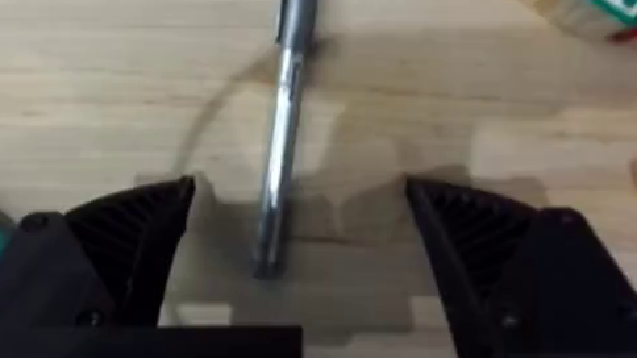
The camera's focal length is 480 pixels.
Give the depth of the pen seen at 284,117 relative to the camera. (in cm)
20.4
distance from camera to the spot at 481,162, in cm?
20.6
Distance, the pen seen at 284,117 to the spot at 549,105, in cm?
11.0
